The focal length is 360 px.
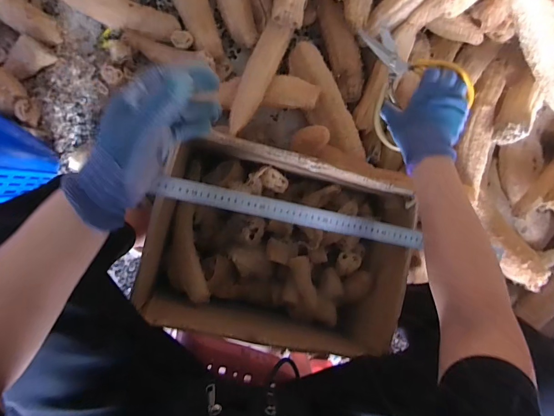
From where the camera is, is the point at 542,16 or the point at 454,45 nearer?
the point at 542,16

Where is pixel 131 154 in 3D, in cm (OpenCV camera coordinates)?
(-11.9, -4.4, 29.7)

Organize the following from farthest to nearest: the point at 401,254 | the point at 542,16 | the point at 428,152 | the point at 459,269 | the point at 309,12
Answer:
the point at 309,12 → the point at 542,16 → the point at 401,254 → the point at 428,152 → the point at 459,269

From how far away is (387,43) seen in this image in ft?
1.733

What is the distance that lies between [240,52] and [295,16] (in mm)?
173

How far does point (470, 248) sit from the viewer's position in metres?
0.402

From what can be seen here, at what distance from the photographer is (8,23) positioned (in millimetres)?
727

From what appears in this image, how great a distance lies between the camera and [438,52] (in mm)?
874

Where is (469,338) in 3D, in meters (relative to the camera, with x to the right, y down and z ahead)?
(0.196, 0.134, 0.371)

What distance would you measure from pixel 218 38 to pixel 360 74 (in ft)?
1.052

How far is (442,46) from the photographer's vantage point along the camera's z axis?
2.837 feet

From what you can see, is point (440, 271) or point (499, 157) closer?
point (440, 271)

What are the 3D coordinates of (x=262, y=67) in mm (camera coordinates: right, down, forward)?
(-30, -281, 727)

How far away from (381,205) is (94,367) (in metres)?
0.522

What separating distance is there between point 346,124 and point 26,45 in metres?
0.666

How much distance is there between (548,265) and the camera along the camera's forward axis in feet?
2.709

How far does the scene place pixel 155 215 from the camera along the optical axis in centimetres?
51.3

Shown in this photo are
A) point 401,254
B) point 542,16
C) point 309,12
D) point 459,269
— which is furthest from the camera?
point 309,12

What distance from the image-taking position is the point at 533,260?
0.704 metres

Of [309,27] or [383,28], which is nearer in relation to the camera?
[383,28]

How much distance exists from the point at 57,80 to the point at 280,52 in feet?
1.531

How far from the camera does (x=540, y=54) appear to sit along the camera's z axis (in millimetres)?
709

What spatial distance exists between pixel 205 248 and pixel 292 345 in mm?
254
